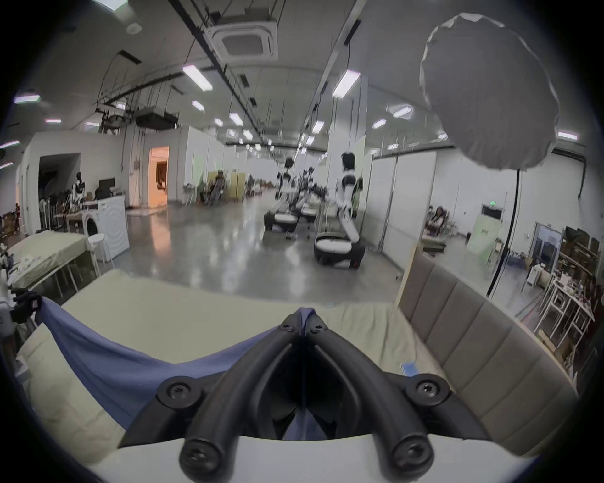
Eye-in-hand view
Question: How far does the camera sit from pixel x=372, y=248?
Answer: 3272mm.

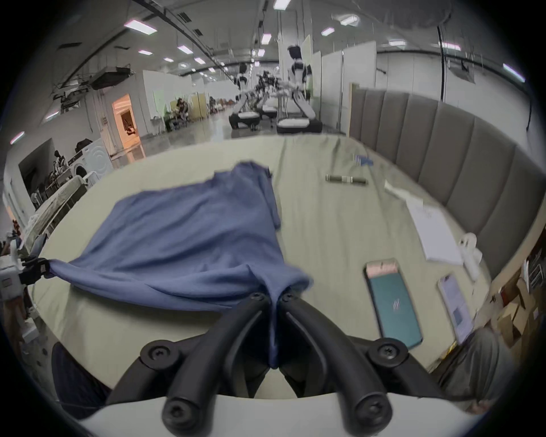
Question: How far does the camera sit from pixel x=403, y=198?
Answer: 402mm.

